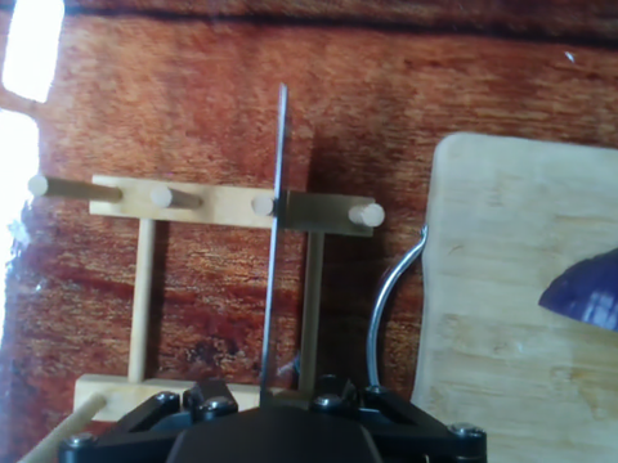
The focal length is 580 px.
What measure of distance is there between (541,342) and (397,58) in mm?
176

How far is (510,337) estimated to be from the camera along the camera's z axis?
31.9 centimetres

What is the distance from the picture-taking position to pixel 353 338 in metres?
0.333

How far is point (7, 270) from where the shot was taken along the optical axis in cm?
32.7

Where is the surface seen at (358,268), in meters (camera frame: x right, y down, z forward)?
(0.028, 0.021, 0.333)

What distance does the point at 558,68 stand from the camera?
0.338m

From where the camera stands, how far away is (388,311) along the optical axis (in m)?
0.334

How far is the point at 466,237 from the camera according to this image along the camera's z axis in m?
0.319

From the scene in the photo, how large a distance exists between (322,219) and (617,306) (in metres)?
0.152

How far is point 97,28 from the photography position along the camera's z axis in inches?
12.96

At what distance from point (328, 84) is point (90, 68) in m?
0.137

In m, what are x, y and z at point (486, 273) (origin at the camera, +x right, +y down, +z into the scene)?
(0.095, 0.023, 0.319)

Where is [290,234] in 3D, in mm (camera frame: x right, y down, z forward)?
(-11, 2, 330)

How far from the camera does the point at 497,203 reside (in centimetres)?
31.9

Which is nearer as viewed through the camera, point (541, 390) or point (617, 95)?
point (541, 390)

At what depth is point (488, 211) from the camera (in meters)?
0.319

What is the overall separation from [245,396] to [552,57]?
25.7cm

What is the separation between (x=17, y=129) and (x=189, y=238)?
0.117 m

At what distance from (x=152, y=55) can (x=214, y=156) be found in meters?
0.068
